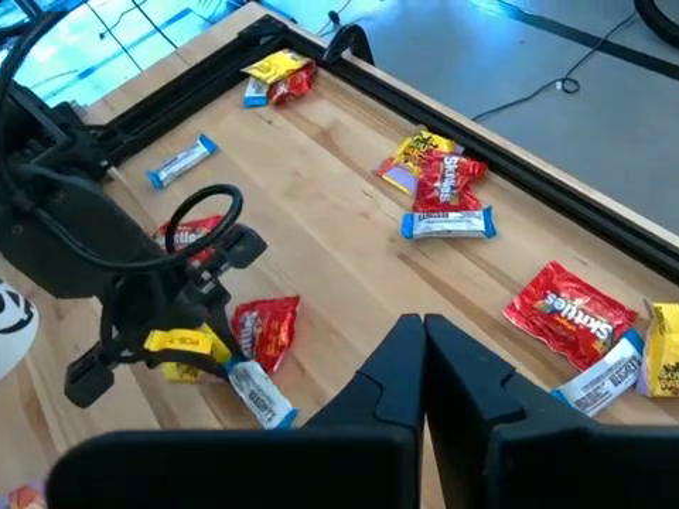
Operator: If I want to set a napkin beside the red candy seen at x=559, y=310 on the side facing the red packet seen at x=263, y=323, which side of the red candy seen at x=559, y=310 is that in the image, left or right?
(A) right (B) left
Robot: B
Operator: In the camera view, does sliding the red packet seen at x=263, y=323 toward the red candy seen at x=559, y=310 mean moving it right or left?
(A) left (B) right
Robot: B
